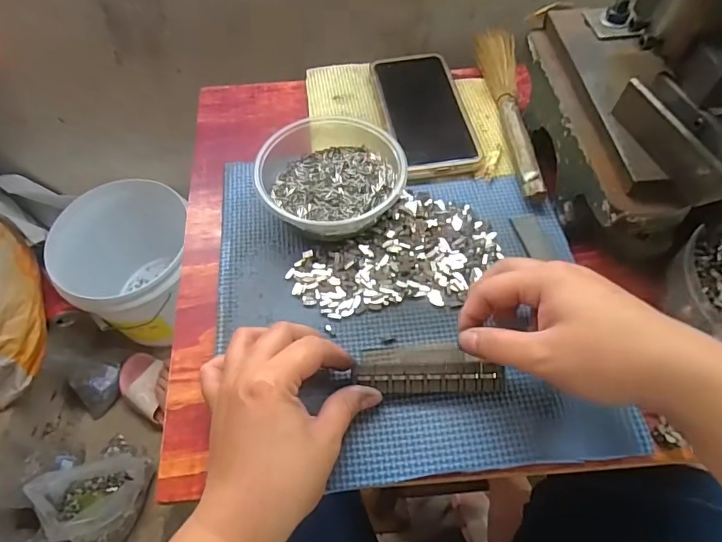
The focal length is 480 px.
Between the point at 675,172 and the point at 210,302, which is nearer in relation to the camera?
the point at 675,172

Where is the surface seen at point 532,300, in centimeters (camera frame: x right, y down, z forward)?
(9.5, 1.7, 27.3)

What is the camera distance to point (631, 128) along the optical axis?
341mm

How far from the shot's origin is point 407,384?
313 mm

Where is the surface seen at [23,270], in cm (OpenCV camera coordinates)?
(-60.0, -0.1, 81.6)

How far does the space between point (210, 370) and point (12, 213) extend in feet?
2.562

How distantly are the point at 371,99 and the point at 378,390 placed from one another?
0.991ft

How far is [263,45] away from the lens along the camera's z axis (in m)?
0.668

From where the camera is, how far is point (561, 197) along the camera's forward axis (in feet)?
1.286

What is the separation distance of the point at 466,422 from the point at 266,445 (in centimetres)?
13.6

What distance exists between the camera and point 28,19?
665mm

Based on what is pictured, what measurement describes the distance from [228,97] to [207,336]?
0.892 ft

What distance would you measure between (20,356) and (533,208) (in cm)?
84.9

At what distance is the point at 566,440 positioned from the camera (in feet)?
1.016

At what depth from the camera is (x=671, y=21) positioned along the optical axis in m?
0.315

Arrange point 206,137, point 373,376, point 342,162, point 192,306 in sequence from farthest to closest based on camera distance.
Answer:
point 206,137 > point 342,162 > point 192,306 > point 373,376

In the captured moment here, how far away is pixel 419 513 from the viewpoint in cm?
97.2

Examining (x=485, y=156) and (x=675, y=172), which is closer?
(x=675, y=172)

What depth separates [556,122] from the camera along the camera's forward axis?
15.30 inches

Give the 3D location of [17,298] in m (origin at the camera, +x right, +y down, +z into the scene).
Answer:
(-0.594, 0.047, 0.793)

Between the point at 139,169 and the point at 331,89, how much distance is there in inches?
25.81

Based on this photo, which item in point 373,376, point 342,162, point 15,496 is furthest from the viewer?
point 15,496

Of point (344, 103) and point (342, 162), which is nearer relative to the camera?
point (342, 162)
